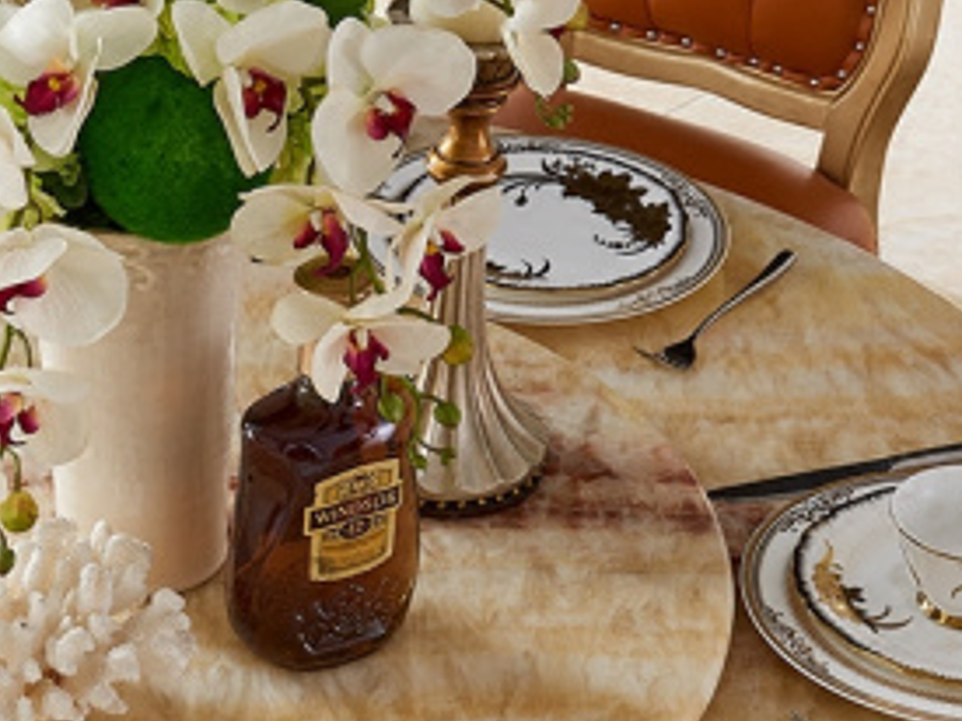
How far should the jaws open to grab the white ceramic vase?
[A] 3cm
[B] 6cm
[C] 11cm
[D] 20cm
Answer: C
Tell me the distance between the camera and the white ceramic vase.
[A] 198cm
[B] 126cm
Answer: A
